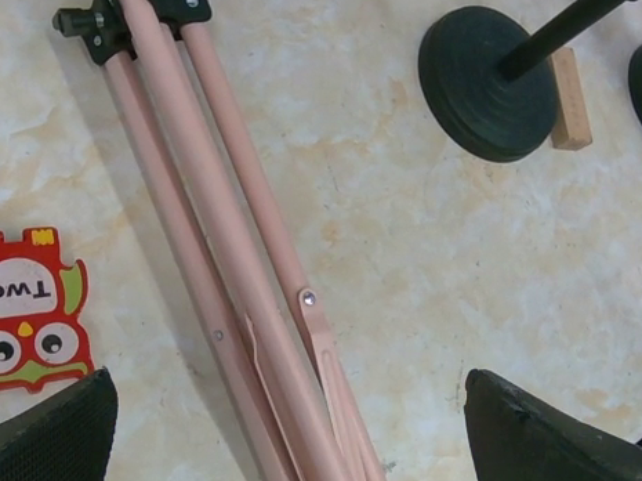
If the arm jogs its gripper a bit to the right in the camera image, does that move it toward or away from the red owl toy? away from
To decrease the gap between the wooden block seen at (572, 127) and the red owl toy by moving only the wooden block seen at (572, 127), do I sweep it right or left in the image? left
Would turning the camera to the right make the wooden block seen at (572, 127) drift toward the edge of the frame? no
